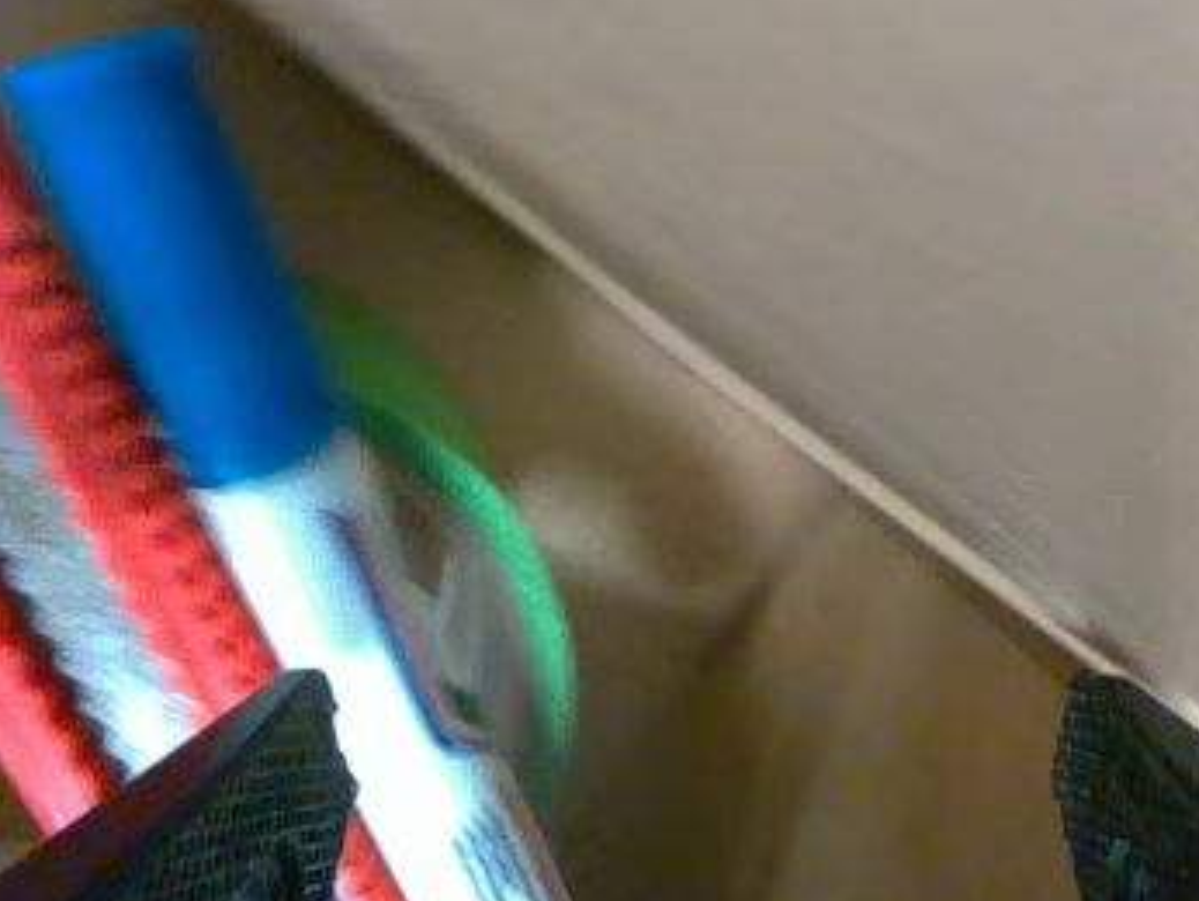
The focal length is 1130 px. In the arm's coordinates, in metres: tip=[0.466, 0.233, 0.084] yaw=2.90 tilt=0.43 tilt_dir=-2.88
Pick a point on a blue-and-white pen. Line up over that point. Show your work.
Blue-and-white pen: pixel (119, 133)
Where the gripper would land: (496, 421)
Gap right in the picture ~ -0.042 m
Gap up in the picture ~ 0.049 m
Picture right, in the arm's axes = (cos(yaw), sin(yaw)) = (cos(2.90), sin(2.90)) = (-0.971, 0.239)
Picture up, in the arm's axes = (-sin(yaw), cos(yaw)) = (-0.239, -0.971)
Move = gap right * picture right + gap up * picture up = -0.042 * (-0.971, 0.239) + 0.049 * (-0.239, -0.971) = (0.029, -0.058) m
New position = tip + move = (0.466, 0.233) + (0.029, -0.058) = (0.495, 0.175) m
Length of the move = sqrt(0.029**2 + (-0.058)**2) = 0.065 m
Lined up before moving (within 0.02 m)? 0.065 >= 0.02, so no
